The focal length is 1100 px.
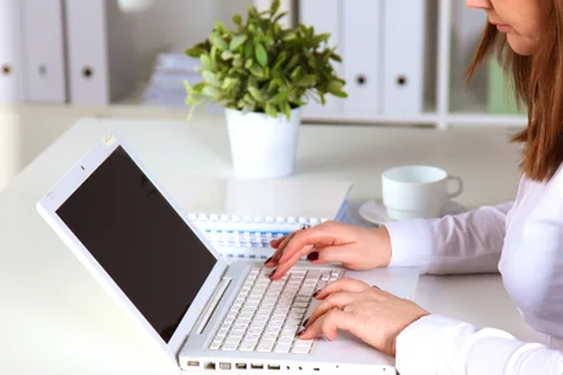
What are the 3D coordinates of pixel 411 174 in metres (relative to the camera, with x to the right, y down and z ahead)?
(0.20, -0.02, 1.65)

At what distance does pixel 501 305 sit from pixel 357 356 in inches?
10.7

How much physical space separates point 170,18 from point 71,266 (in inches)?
76.6

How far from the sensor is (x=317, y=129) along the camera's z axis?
2.08m

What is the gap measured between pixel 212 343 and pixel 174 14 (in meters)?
2.25

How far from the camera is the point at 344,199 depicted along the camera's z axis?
64.0 inches

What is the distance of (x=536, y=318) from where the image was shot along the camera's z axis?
1.25 meters

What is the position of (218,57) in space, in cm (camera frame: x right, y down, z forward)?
(-10, -20, 171)

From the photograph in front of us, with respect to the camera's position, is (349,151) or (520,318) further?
(349,151)

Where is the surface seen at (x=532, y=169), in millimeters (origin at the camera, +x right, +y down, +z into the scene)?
(273, -20, 1188)

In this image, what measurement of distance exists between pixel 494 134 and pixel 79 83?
139 centimetres

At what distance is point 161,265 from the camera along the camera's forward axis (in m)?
1.25

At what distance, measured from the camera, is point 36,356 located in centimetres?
123

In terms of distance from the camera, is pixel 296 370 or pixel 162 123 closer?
pixel 296 370

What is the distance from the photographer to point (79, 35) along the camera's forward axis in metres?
2.97

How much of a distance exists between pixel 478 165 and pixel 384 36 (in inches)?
40.2

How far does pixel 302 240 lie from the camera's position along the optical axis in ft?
4.62

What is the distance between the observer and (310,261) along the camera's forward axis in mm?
1419

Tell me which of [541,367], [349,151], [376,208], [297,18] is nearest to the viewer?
[541,367]

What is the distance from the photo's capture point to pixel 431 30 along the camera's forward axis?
10.4 feet

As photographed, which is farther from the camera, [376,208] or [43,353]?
[376,208]

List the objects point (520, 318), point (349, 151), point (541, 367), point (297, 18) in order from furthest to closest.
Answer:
point (297, 18) > point (349, 151) > point (520, 318) > point (541, 367)

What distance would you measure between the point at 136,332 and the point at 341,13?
5.59 ft
